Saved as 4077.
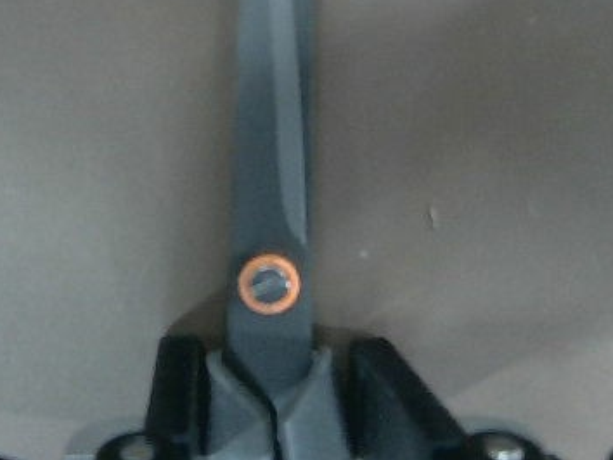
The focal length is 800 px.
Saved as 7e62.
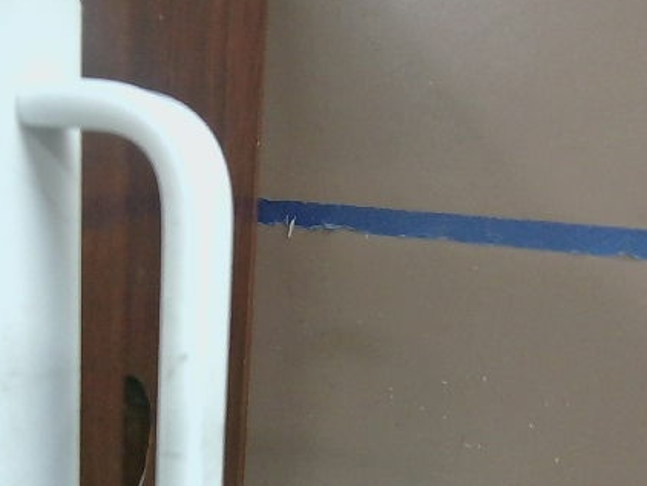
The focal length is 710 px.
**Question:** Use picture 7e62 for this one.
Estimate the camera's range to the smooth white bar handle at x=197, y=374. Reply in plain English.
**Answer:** It's 4.3 inches away.

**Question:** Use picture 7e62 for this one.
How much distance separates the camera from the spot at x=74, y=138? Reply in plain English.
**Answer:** 5.2 inches, roughly.

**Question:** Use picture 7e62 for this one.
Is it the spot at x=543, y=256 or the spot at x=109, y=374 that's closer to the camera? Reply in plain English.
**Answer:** The spot at x=109, y=374 sits closer.

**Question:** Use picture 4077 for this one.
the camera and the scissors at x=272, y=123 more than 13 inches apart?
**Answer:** No

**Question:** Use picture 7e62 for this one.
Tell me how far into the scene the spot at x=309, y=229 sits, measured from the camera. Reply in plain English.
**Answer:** That's 10.5 inches.

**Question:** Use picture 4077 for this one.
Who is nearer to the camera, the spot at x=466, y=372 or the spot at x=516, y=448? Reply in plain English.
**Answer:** It looks like the spot at x=516, y=448 is nearer.

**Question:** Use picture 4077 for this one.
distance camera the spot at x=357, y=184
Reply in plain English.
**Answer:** It's roughly 5.9 inches from the lens.

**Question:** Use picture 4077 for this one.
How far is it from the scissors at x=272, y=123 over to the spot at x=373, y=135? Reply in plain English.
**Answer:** They're about 0.8 inches apart.

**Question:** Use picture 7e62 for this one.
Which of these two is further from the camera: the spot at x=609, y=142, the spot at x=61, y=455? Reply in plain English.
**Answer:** The more distant is the spot at x=609, y=142.

